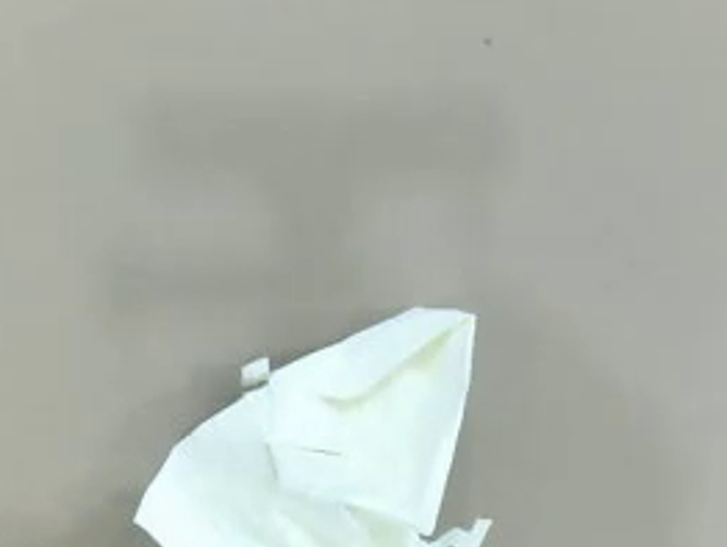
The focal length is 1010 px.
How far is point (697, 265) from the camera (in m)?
0.228
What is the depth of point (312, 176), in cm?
21.9
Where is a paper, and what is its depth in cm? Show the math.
Position in the image: (298, 503)
Endpoints: (137, 522), (438, 497)
Size in pixels = sqrt((438 - 137)^2 + (522 - 497)^2) = 302 px
True size: about 6.5 cm
Depth = focal length * true size / size in pixels = 1010 * 6.5 / 302 = 21.7 cm
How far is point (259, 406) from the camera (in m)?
0.213
